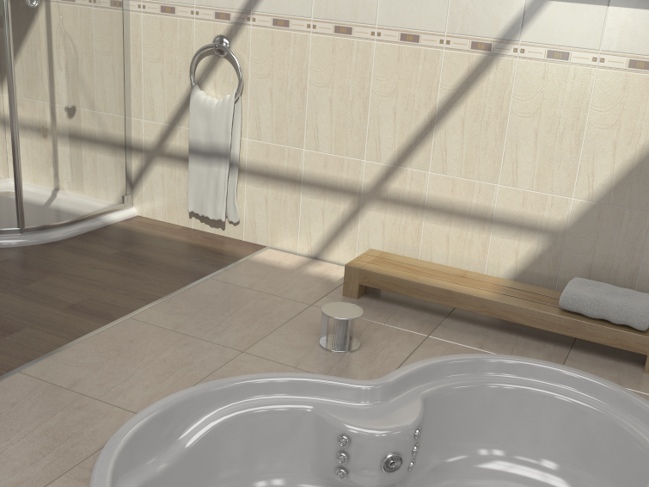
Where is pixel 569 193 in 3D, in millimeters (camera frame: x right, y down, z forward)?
(970, -200, 2976)

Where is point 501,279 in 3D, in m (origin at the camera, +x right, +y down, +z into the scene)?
(0.73, 0.15, 3.10)

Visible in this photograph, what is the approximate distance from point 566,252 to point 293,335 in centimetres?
116

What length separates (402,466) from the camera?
2.37 meters

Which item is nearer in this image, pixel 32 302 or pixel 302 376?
pixel 302 376

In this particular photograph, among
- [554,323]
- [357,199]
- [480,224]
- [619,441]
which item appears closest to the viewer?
[619,441]

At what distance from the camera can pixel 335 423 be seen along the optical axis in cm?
234

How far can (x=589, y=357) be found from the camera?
277 cm

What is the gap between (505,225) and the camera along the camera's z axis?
3.13 m

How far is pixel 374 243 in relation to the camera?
343cm

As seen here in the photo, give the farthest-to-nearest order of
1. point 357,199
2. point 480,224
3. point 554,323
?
point 357,199 > point 480,224 > point 554,323

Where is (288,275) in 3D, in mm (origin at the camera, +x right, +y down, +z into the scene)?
(-157, 142, 3354)

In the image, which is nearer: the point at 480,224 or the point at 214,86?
the point at 480,224

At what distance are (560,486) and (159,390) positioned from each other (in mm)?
1409

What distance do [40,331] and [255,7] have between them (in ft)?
5.48

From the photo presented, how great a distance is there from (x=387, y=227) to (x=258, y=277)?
0.61 meters

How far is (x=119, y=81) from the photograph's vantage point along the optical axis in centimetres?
376

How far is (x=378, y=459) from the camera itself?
7.62ft

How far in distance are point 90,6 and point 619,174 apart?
240 cm

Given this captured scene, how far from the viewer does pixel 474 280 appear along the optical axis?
3064mm

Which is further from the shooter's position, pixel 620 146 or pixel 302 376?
pixel 620 146

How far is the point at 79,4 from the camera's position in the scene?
344 centimetres

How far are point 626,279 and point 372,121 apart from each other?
1.24 m
